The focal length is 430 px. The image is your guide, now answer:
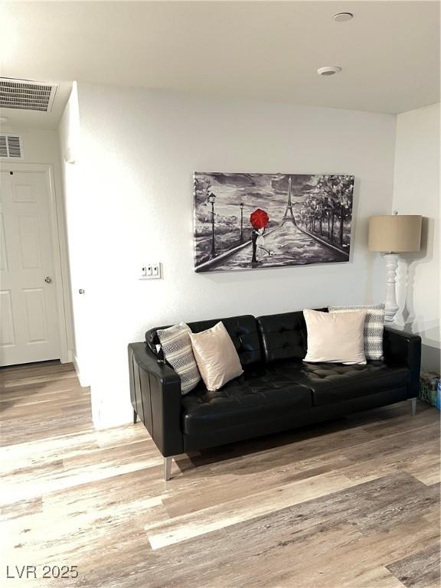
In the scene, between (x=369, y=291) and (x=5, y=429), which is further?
(x=369, y=291)

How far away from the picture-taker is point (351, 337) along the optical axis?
345 centimetres

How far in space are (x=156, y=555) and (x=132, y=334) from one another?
165 centimetres

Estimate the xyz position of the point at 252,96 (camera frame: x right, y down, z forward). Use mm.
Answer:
(252, -1564, 3412)

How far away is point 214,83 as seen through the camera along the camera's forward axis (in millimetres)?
3021

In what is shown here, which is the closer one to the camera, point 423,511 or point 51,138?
point 423,511

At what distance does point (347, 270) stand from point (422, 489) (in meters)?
2.14

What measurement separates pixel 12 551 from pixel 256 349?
2.06 m

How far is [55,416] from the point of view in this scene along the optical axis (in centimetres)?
356

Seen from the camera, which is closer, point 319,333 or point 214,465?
point 214,465

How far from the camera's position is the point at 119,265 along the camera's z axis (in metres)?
3.25

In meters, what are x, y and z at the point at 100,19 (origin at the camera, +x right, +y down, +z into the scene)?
(-0.57, -1.31, 2.05)

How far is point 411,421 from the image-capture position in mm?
3406

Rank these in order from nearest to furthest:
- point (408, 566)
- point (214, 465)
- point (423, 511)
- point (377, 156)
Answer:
1. point (408, 566)
2. point (423, 511)
3. point (214, 465)
4. point (377, 156)

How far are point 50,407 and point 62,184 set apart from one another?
2.24m

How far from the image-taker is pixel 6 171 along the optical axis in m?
4.44

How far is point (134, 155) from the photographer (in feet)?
10.4

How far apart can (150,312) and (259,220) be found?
1.20 meters

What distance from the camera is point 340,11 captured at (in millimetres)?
2012

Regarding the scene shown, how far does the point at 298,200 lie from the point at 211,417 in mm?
2094

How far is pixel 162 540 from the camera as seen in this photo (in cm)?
218

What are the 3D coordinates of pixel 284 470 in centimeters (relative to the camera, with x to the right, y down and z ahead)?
(41, 114, 277)

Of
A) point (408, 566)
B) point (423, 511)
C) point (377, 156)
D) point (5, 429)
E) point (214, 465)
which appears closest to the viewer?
point (408, 566)
